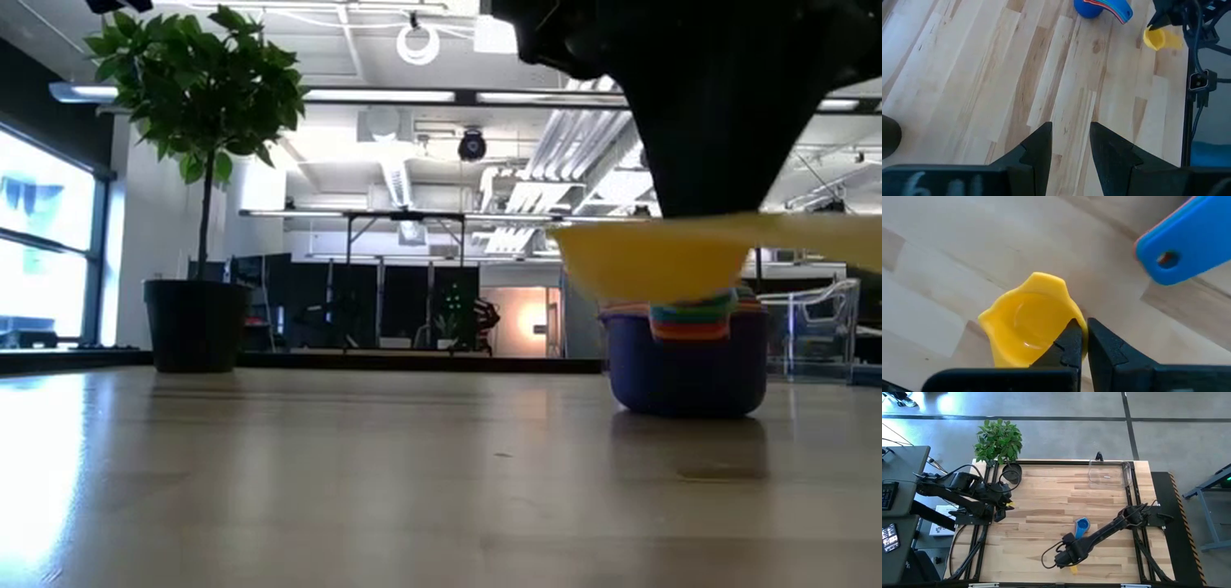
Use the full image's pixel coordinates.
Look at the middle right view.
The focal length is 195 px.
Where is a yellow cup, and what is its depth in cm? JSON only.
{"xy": [1027, 324], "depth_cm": 12.4}
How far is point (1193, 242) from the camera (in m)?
0.094
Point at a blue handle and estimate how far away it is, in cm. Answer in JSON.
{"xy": [1198, 238], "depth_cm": 9.3}
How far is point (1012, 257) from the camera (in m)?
0.159
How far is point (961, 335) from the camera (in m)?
0.175
